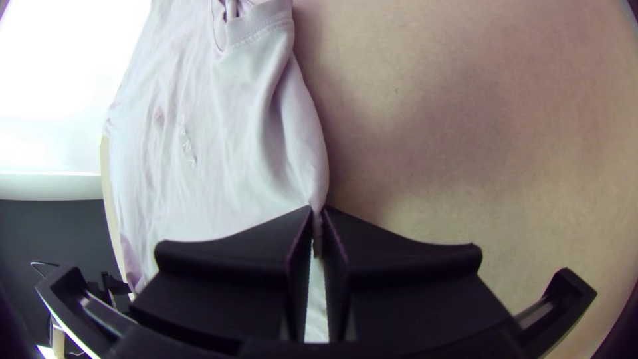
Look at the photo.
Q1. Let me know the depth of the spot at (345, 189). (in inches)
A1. Around 4.7 inches

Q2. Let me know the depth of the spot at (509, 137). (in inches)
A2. Around 3.2 inches

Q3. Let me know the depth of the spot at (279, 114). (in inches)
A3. Around 5.1 inches

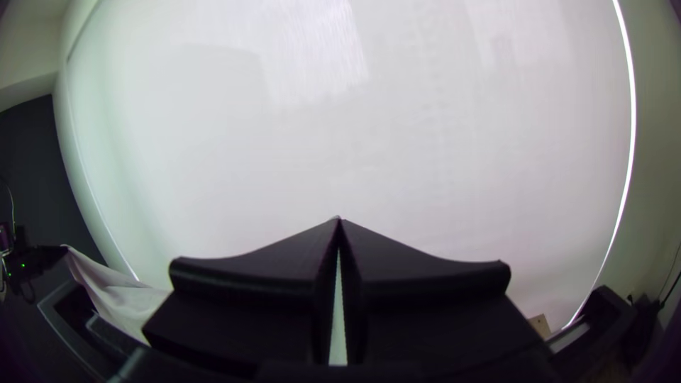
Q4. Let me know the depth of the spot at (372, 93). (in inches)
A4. Around 13.4 inches

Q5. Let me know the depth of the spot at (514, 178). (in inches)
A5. Around 13.0 inches

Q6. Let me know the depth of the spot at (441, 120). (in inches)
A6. Around 13.1 inches

